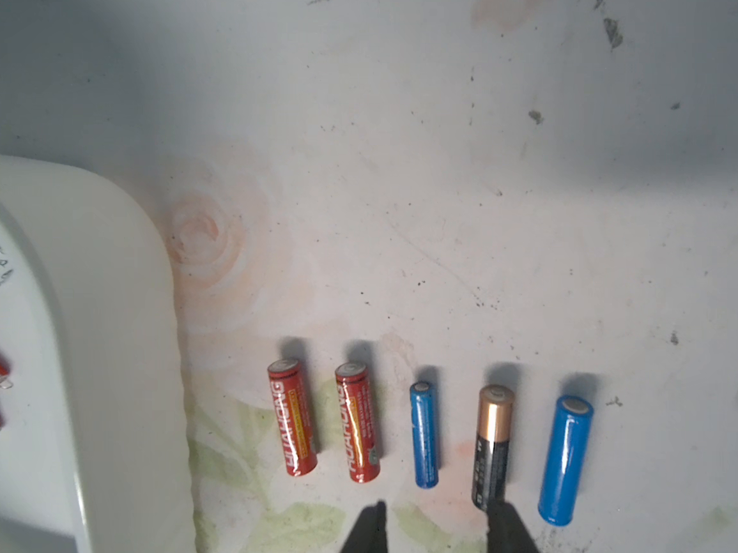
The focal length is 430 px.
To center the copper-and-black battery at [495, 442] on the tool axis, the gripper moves 2.8 cm right and 4.4 cm down.
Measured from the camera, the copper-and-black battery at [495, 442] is 16.9 cm away.
